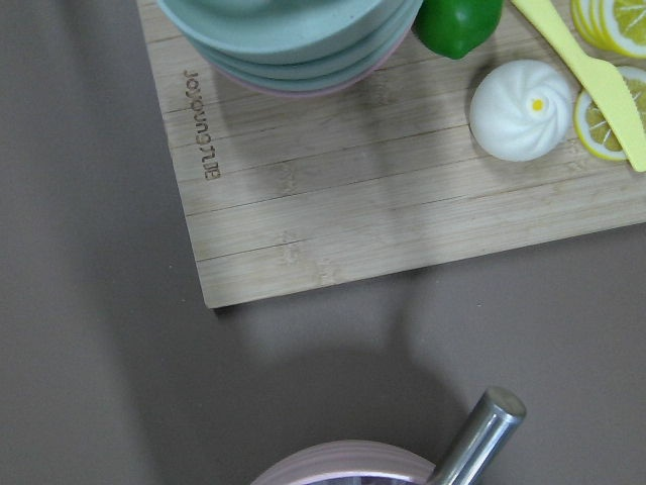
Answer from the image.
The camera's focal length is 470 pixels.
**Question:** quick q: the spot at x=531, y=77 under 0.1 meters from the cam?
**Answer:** No.

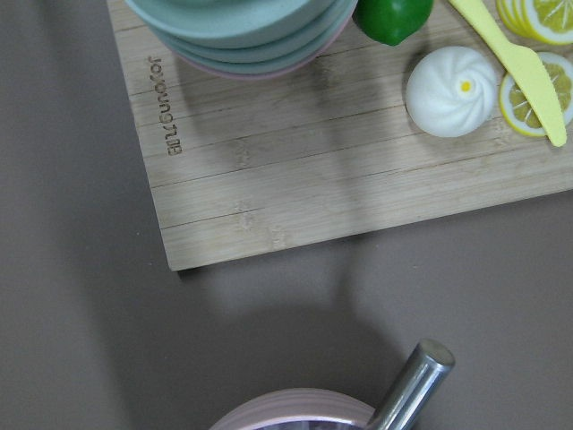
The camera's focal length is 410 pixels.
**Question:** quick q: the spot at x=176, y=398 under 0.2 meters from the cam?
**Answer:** No.

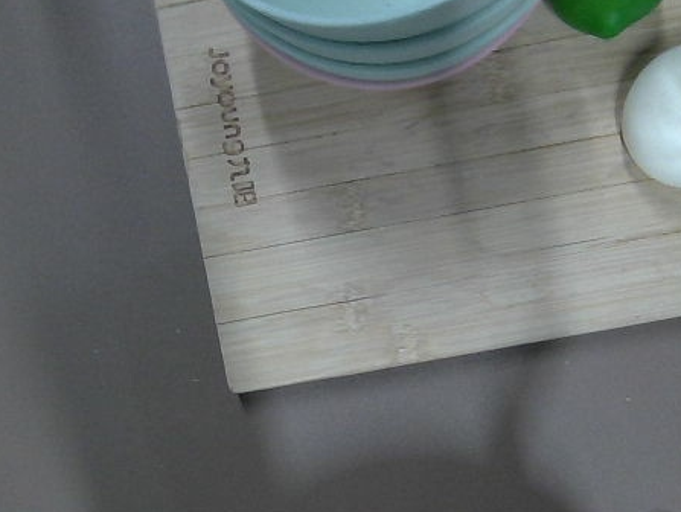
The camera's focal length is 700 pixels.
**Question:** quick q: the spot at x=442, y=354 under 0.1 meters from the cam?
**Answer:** No.

